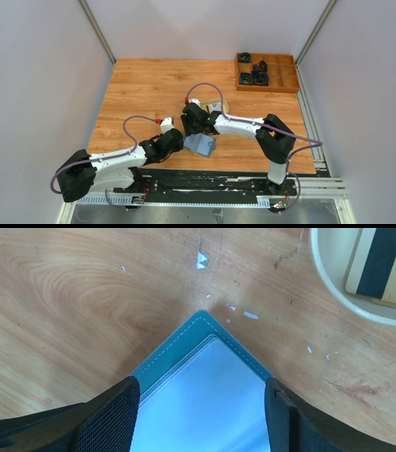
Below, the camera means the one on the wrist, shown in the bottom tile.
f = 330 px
From where this photo was taken, how far away is the point at (14, 328)? I need it in mm. Return JSON.
Answer: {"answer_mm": 228}
In this picture, how far from the camera is the card holder @ (199, 393)? I need it in mm. Return JSON.
Answer: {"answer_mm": 174}
Looking at this photo, what's the depth of the point at (383, 447)? I need it in mm. Return JSON.
Answer: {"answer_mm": 70}
Depth reading at the point at (292, 445)? I need it in mm. Return JSON.
Answer: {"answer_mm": 94}
How far does the camera sit from the point at (367, 240)? I need it in mm. Return JSON.
Answer: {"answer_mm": 154}
Which of these two is further from the camera: the point at (389, 272), the point at (89, 279)? Return JSON.
Answer: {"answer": "point at (89, 279)"}
What's the length of the vector from the point at (10, 234) to the card holder @ (199, 393)? I need it in mm. Return JSON.
Answer: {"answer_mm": 157}
Is the point at (10, 234) more distant from the camera than 300 mm? Return JSON.
Answer: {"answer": false}
